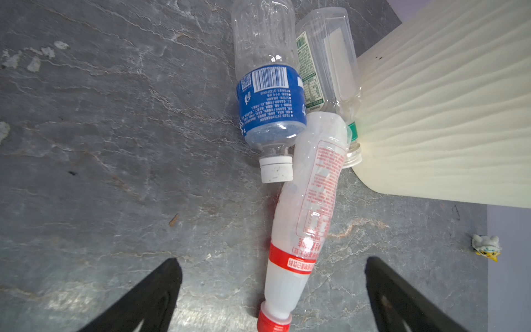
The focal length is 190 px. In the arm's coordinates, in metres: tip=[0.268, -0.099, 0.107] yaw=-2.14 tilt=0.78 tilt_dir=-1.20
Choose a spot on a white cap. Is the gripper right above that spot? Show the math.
White cap: at (276, 170)
Where the gripper would land: (215, 234)
Gap right in the image ≈ 0.039 m
Gap up in the image ≈ 0.054 m
Image right, in the arm's axes = (cos(yaw), sin(yaw)) = (cos(-2.14), sin(-2.14)) = (-0.539, -0.842)
Image up, in the arm's axes = (-sin(yaw), cos(yaw)) = (0.842, -0.539)
Move = gap right × image right + gap up × image up = 0.039 × (-0.539, -0.842) + 0.054 × (0.842, -0.539) = (0.024, -0.062) m
Goal = tip + move = (0.268, -0.099) + (0.024, -0.062) = (0.292, -0.161) m
Length of the move = √(0.024² + (-0.062)²) = 0.066 m
Lined up (within 0.02 m)? 0.066 ≥ 0.02, so no
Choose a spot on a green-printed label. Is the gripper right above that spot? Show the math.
Green-printed label: at (311, 76)
Where the gripper would land: (215, 234)
Gap right in the image ≈ 0.089 m
Gap up in the image ≈ 0.154 m
Image right, in the arm's axes = (cos(yaw), sin(yaw)) = (cos(-2.14), sin(-2.14)) = (-0.539, -0.842)
Image up, in the arm's axes = (-sin(yaw), cos(yaw)) = (0.842, -0.539)
Move = gap right × image right + gap up × image up = 0.089 × (-0.539, -0.842) + 0.154 × (0.842, -0.539) = (0.082, -0.158) m
Goal = tip + move = (0.268, -0.099) + (0.082, -0.158) = (0.350, -0.257) m
Length of the move = √(0.082² + (-0.158)²) = 0.178 m
Lined up (within 0.02 m)? 0.178 ≥ 0.02, so no
